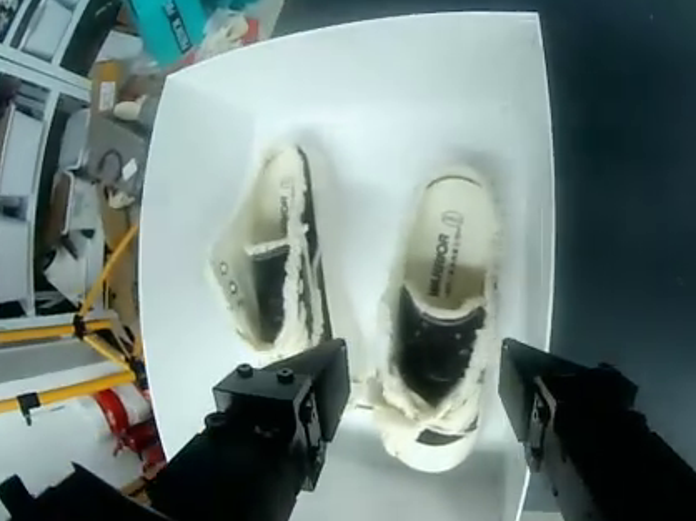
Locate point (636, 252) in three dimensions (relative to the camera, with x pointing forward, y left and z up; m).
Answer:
(0.227, -0.244, 0.001)

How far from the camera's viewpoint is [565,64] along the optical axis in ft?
0.80

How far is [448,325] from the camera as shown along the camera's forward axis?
0.22 metres

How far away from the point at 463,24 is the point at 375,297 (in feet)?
0.77

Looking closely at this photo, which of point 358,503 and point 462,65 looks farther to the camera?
point 358,503

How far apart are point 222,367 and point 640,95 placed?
489mm

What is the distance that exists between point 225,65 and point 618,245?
0.36 metres

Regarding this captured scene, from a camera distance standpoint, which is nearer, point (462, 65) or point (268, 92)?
point (462, 65)

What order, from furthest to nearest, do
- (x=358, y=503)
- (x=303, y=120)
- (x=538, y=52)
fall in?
(x=303, y=120)
(x=358, y=503)
(x=538, y=52)

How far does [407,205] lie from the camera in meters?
0.31

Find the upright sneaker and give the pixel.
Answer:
[443,290]

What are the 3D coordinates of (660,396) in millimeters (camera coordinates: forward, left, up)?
(217, -280, -145)

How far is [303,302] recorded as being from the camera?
27.0cm

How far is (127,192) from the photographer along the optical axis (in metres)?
1.24

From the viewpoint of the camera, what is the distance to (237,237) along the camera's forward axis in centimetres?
28.3

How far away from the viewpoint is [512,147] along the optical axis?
264 mm

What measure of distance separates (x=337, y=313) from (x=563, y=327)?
0.678 feet

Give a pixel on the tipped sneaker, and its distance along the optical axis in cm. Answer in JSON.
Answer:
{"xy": [268, 265], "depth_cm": 27.9}

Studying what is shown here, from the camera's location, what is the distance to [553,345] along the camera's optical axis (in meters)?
0.26
